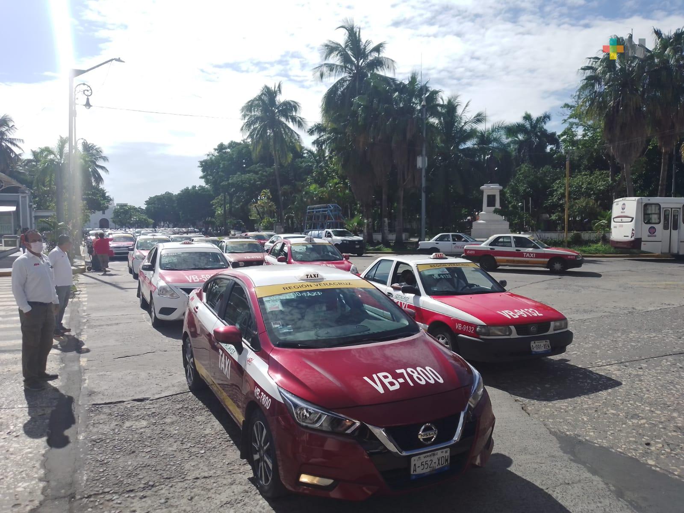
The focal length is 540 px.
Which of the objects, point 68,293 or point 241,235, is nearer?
point 68,293

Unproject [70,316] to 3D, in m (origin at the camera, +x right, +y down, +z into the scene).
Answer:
(-5.77, 1.27, 11.56)

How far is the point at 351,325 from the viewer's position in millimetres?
4652

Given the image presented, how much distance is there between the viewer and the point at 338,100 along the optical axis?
131ft

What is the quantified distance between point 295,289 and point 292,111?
4748 centimetres

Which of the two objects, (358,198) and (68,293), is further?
(358,198)

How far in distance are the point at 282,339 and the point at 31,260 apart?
409cm

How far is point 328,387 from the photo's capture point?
11.9ft

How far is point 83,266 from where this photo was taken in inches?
922

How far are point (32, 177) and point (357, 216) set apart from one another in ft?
151

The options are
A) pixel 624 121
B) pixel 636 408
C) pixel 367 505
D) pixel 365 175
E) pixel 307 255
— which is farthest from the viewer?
pixel 365 175

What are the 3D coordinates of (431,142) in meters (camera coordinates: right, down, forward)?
(6.12, -7.82, 37.38)

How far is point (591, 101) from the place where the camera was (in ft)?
102

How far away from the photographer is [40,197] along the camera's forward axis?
6109 cm

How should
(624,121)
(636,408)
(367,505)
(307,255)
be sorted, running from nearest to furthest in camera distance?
1. (367,505)
2. (636,408)
3. (307,255)
4. (624,121)

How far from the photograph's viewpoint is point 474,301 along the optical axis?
24.2 feet

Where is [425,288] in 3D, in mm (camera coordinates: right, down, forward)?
(1193, 457, 7812)

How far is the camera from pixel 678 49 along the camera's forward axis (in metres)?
29.3

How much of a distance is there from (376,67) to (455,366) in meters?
39.5

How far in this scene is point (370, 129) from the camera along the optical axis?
3709 cm

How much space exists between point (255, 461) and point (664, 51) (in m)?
34.3

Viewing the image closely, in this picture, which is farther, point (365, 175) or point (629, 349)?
point (365, 175)

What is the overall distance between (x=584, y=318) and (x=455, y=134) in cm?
3439
